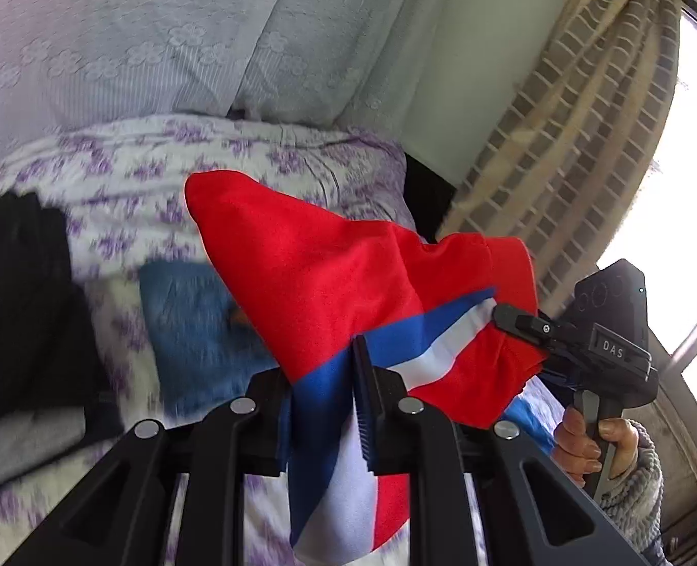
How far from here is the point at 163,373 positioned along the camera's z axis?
241mm

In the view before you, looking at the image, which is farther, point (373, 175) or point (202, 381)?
point (373, 175)

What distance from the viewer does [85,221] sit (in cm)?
30.1

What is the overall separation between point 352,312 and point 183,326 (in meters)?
0.22

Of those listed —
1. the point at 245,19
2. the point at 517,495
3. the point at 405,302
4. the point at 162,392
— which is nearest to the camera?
the point at 517,495

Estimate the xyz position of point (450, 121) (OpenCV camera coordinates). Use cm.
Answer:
(25.8, -39.0, 66.6)

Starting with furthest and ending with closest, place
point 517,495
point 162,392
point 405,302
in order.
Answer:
point 162,392 > point 405,302 > point 517,495

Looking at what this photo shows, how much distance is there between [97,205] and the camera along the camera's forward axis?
0.30 m

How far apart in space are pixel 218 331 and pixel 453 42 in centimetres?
81.7

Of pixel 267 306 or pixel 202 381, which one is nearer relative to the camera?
pixel 267 306

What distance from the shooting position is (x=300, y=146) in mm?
536

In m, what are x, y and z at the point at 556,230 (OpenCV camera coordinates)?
(0.448, -0.105, 0.556)

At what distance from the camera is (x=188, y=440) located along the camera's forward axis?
6.5cm

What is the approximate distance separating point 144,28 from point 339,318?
1.484ft

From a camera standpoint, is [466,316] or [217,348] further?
[217,348]

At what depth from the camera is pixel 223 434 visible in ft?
0.20

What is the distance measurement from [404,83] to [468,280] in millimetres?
652

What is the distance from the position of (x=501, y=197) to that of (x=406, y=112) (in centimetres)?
37.5

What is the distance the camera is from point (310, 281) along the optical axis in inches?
4.44

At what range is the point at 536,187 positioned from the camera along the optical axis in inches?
17.26

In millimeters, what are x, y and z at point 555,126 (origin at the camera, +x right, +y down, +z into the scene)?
(365, -260, 402)

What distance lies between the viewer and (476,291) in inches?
7.47

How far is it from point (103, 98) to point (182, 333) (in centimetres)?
35.3
